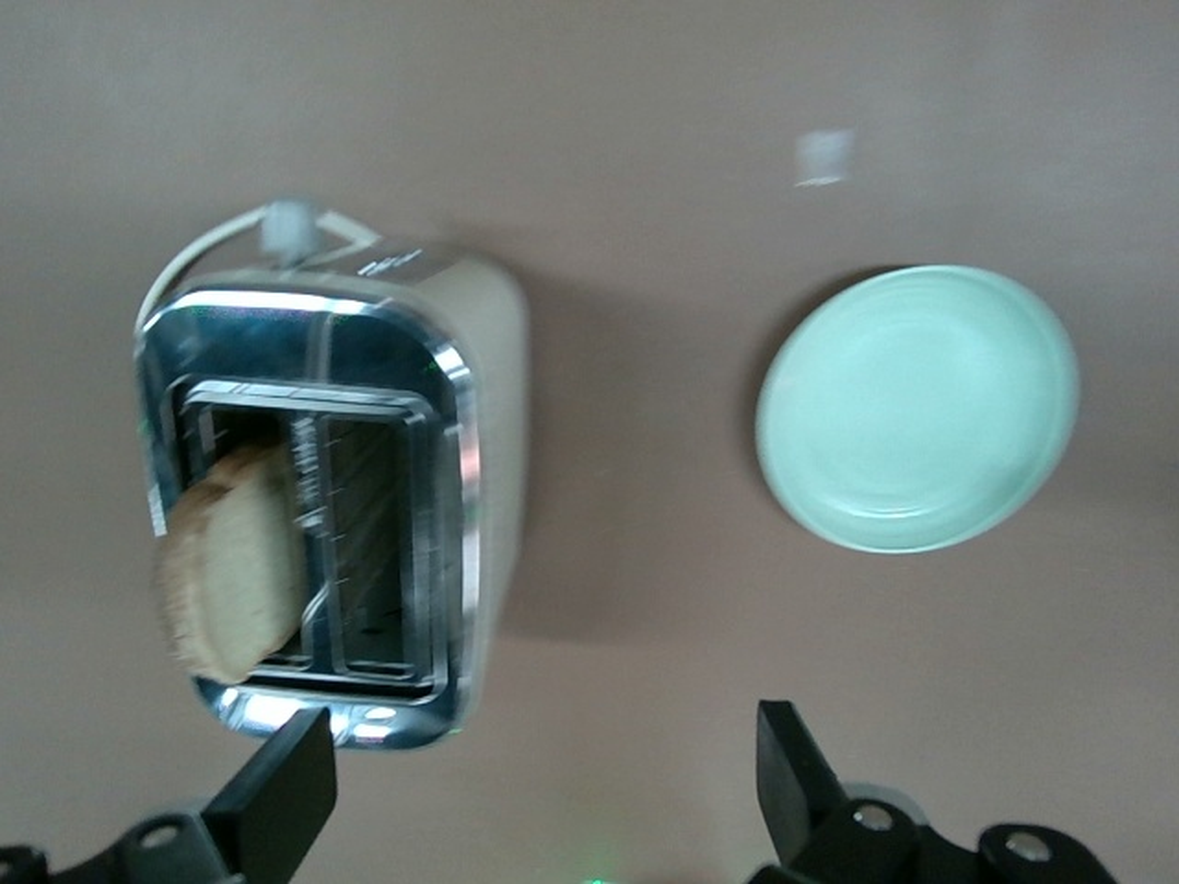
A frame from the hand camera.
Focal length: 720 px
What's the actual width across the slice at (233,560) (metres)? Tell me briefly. About 0.064 meters, judging by the image.
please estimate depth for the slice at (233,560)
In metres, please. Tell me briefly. Around 0.314 meters.
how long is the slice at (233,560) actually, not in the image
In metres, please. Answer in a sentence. I'd put the slice at (233,560) at 0.101 meters.
